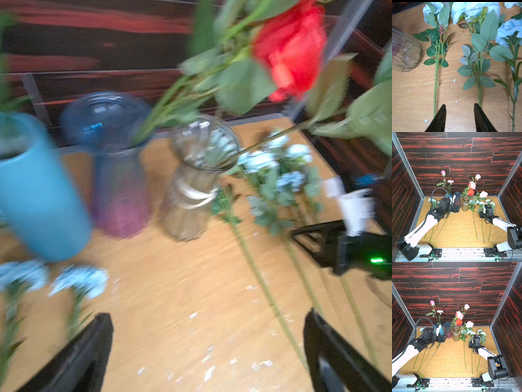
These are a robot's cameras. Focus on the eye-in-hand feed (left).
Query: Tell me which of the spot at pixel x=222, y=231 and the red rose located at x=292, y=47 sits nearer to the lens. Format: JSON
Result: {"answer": "red rose located at x=292, y=47"}
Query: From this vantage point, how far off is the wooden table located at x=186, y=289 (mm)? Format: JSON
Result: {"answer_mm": 388}
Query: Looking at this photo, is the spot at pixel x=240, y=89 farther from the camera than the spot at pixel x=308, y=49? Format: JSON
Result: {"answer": true}
